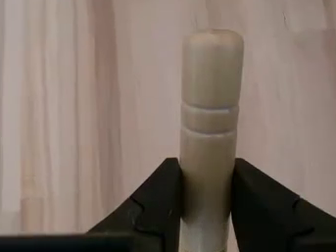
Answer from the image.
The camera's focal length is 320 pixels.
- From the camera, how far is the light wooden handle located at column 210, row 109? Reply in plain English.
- 8.7cm.
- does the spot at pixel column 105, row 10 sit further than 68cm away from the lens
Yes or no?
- no
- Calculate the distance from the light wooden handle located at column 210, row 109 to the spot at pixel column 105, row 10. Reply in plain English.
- About 34.2cm, straight-line.
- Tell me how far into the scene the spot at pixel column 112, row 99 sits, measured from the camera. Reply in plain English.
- I'd say 36.5cm.
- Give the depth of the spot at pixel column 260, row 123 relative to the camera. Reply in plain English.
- That's 34.0cm.
